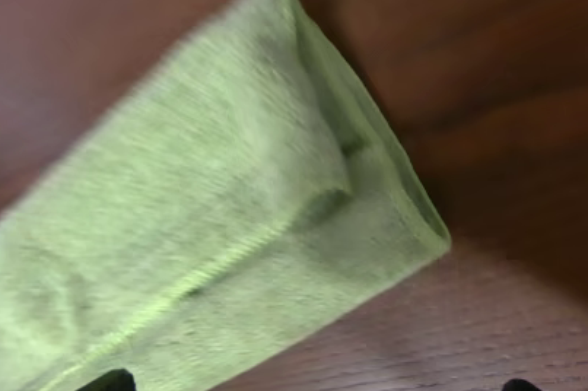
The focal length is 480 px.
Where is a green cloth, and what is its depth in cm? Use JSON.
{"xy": [229, 213], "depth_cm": 17.0}
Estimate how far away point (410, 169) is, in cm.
15.3
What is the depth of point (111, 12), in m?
0.216
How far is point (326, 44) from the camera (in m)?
0.165
